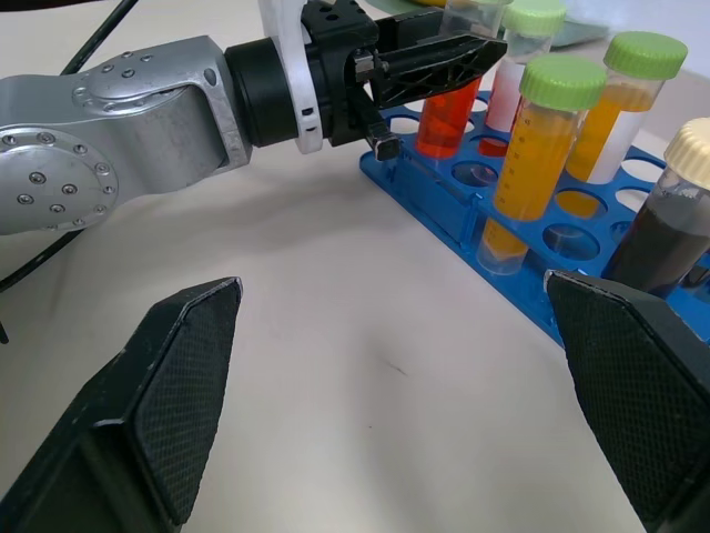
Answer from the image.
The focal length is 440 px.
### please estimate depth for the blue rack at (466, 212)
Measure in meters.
0.247 m

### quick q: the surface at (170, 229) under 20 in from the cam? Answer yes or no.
yes

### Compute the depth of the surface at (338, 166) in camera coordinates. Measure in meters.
0.334 m

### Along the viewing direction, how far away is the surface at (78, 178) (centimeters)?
17.1 cm

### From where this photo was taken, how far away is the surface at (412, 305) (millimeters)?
239 mm

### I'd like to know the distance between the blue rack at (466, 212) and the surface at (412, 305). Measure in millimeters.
61 mm

